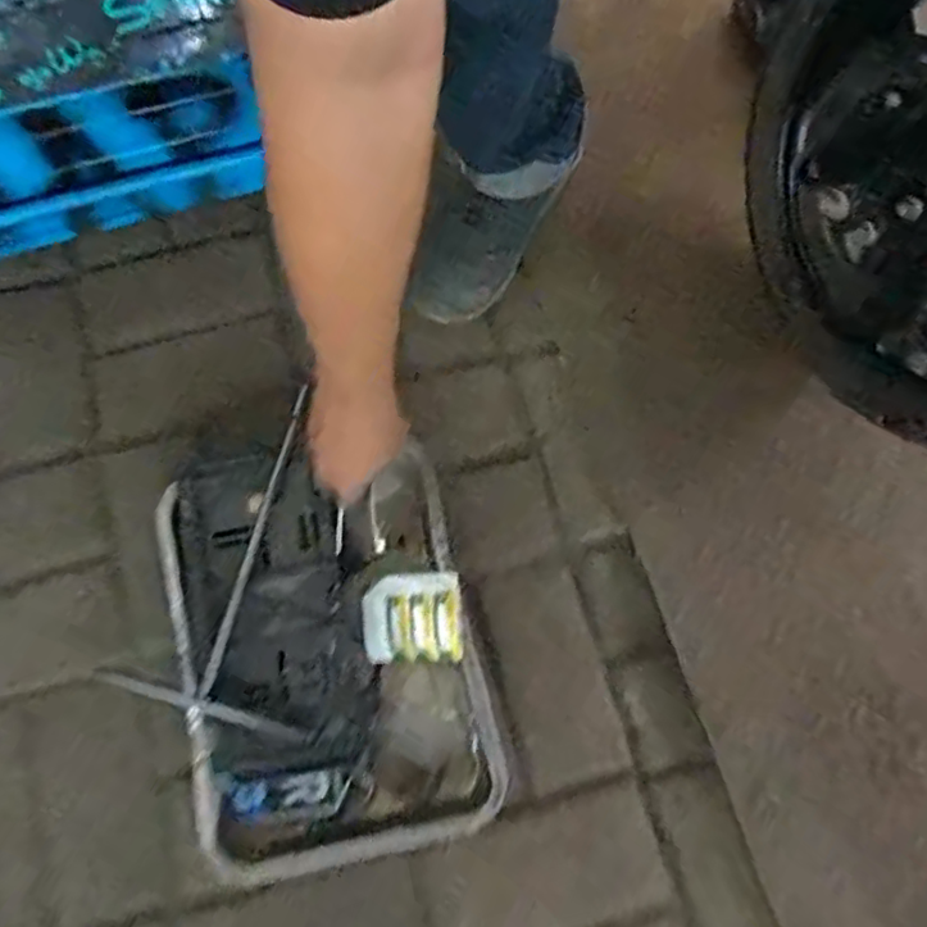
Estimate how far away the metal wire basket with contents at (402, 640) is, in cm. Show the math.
Edge pixels: (296, 419), (396, 854)
Actual size: about 40.8 cm
Size in pixels = sqrt((396 - 296)^2 + (854 - 419)^2) = 446 px
Focal length: about 750 px
Depth = focal length * actual size / size in pixels = 750 * 40.8 / 446 = 68.6 cm
